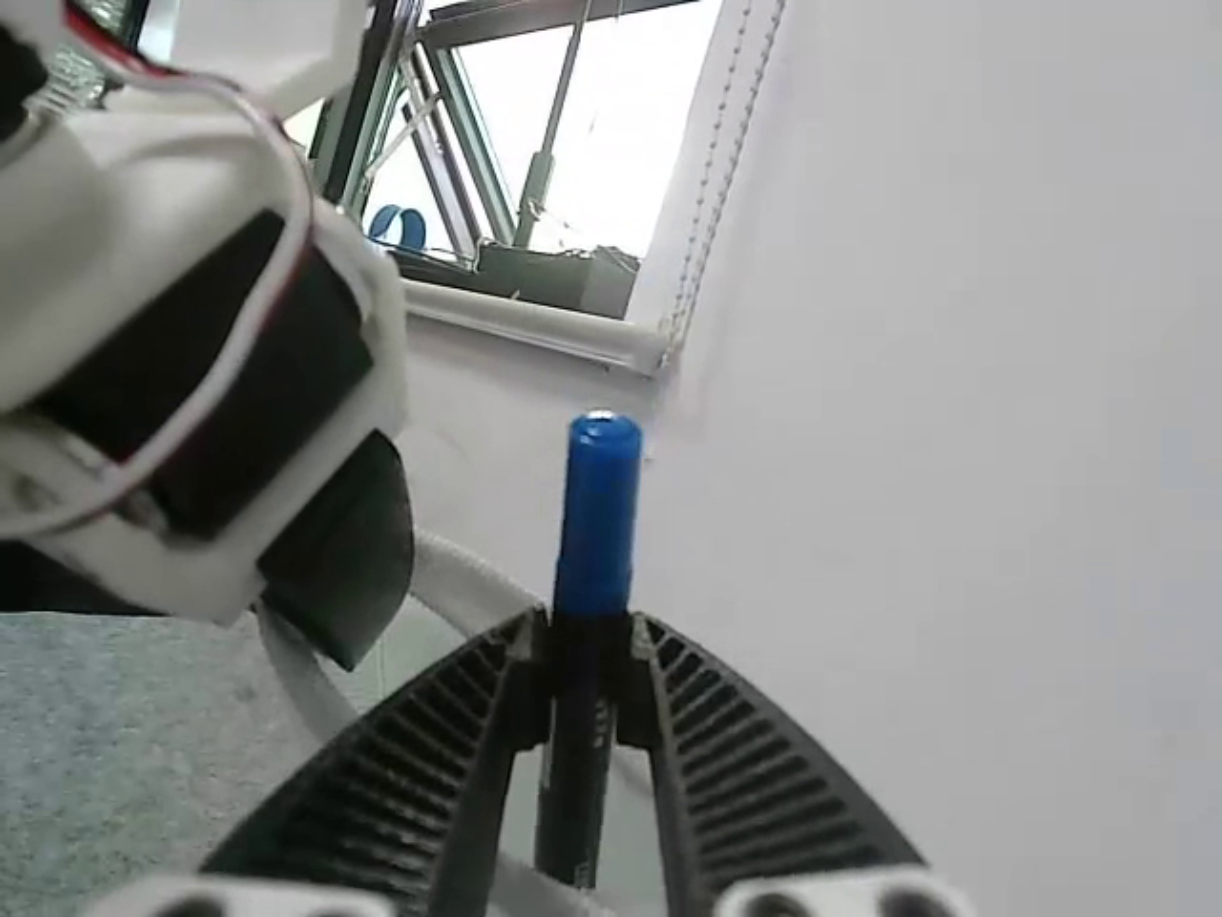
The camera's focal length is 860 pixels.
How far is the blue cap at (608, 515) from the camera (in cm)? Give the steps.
Actual span ~ 1.1 cm
Opposite edges: (563, 511), (635, 518)
Span in the image = sqrt((635 - 563)**2 + (518 - 511)**2) = 72 px
Depth = focal length * actual span / span in the image = 860 * 1.1 / 72 = 13.1 cm
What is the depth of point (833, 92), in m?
0.530
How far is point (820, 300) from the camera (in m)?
0.503
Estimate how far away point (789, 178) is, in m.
0.537
